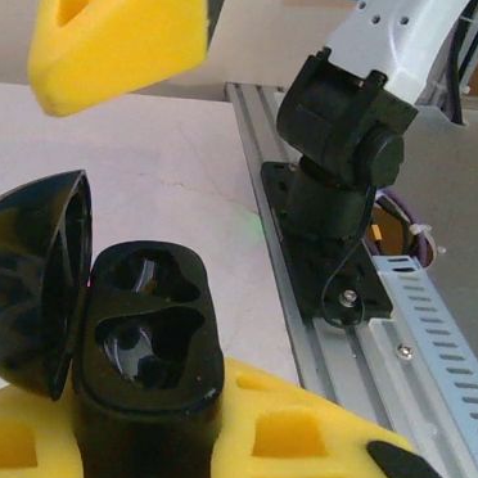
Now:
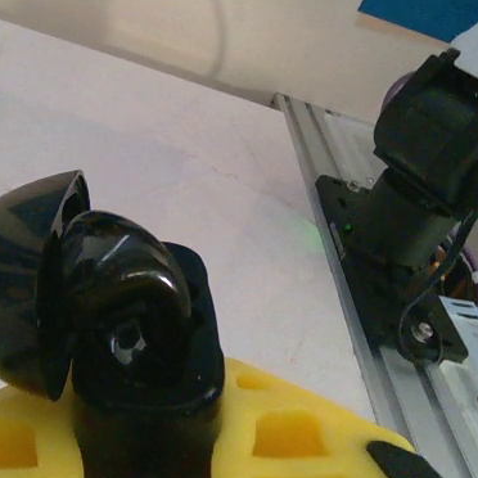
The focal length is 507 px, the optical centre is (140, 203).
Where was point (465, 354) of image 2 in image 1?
[390, 308]
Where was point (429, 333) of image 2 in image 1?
[354, 298]
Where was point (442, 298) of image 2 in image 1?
[376, 258]
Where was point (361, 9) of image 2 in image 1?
out of view
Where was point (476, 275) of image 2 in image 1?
[413, 227]
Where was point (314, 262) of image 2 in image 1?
[254, 251]
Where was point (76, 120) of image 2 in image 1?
[32, 164]
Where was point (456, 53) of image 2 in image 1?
[328, 51]
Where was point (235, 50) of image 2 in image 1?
hidden
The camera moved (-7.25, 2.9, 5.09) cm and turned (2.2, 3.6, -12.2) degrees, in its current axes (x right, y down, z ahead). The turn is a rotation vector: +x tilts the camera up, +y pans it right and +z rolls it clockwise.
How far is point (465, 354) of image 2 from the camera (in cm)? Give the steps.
Same point in image 1: (390, 308)
Lens distortion: small
Corrected for the turn = (390, 308) rotated by (-2.2, -3.6, 12.2) degrees = (325, 372)
Shift in x = 325 - 465 = -140 px
Pixels from centre = 325 - 140 = 185 px
Depth = (focal length · move right - pixels from centre · move ahead) / shift = (507 · (-7.25) - 185 · 5.09) / (-140) = (-3675.75 - 941.65) / (-140) = -4617.4 / (-140) = 33.0 cm
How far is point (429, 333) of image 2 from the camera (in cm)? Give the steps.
Same point in image 1: (354, 298)
Lens distortion: small
Corrected for the turn = (354, 298) rotated by (-2.2, -3.6, 12.2) degrees = (293, 355)
Shift in x = 293 - 429 = -136 px
Pixels from centre = 293 - 140 = 153 px
Depth = (focal length · move right - pixels from centre · move ahead) / shift = (507 · (-7.25) - 153 · 5.09) / (-136) = (-3675.75 - 778.77) / (-136) = -4454.52 / (-136) = 32.8 cm
